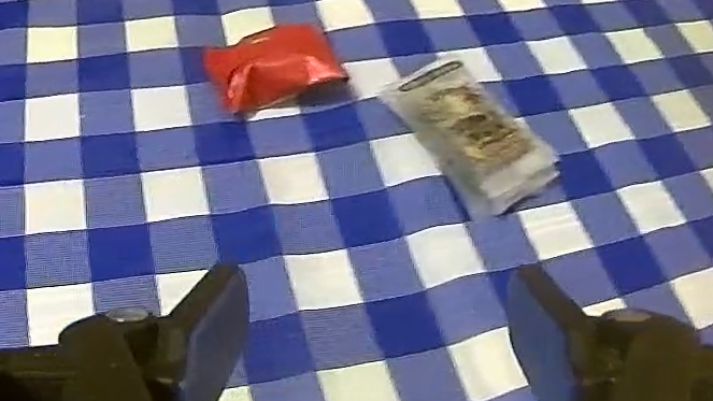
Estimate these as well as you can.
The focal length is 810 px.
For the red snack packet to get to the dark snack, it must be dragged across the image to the right.
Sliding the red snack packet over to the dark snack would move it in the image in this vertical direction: down.
